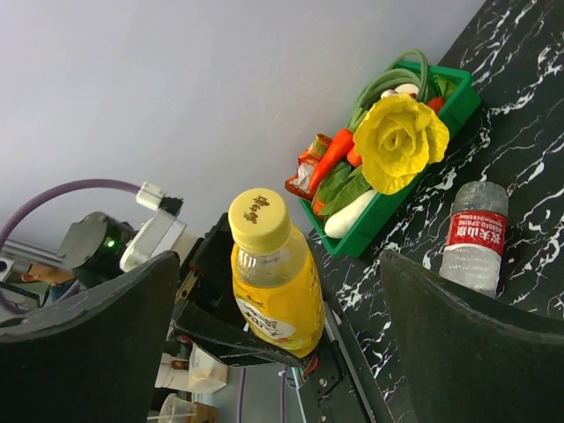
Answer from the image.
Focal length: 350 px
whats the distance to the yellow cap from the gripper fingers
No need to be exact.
3 cm

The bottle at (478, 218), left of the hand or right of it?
Right

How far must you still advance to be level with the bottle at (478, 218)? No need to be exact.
18 cm

